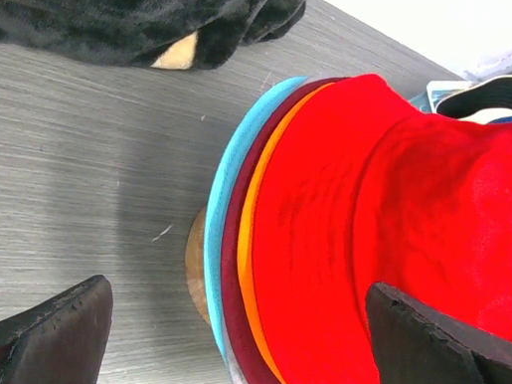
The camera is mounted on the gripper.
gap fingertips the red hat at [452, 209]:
4.5 inches
